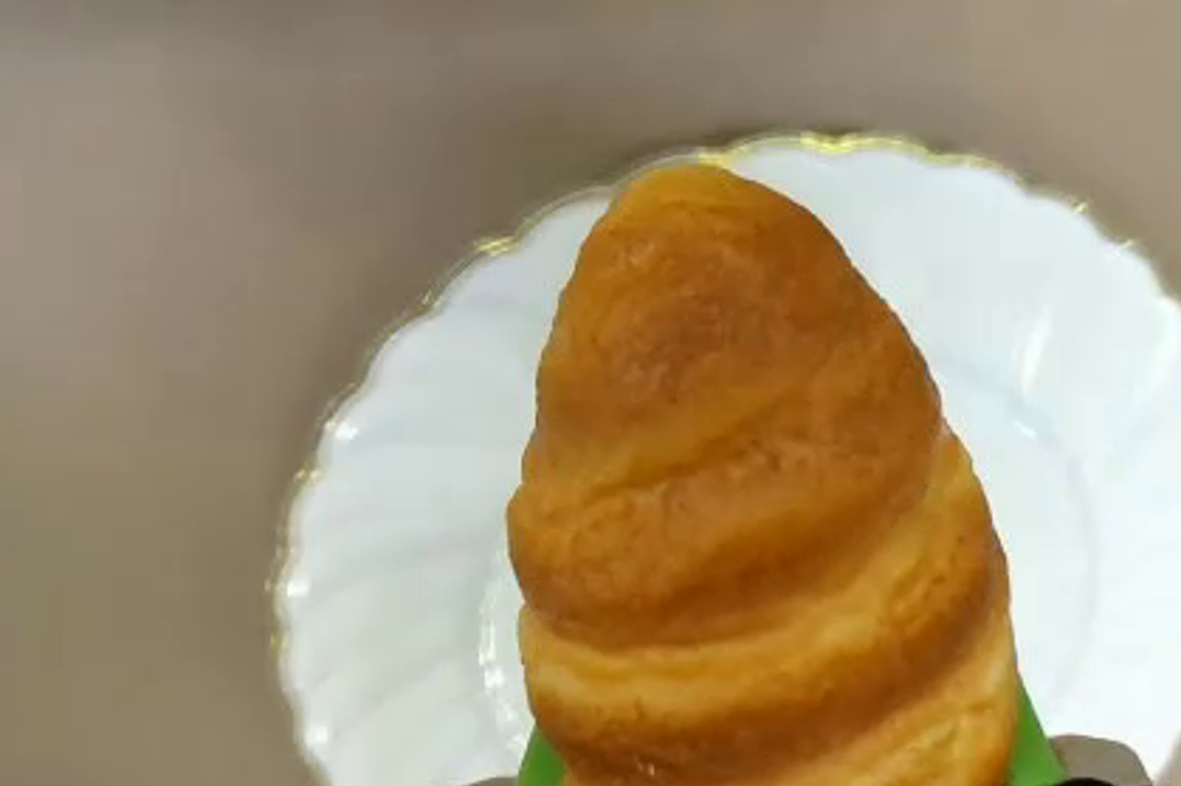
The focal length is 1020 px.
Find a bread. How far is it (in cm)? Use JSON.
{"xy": [770, 674], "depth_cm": 9.5}
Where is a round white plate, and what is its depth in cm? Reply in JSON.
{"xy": [1083, 387], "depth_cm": 20.4}
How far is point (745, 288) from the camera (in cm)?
9.8
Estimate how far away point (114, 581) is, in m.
0.203
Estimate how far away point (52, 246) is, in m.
0.173
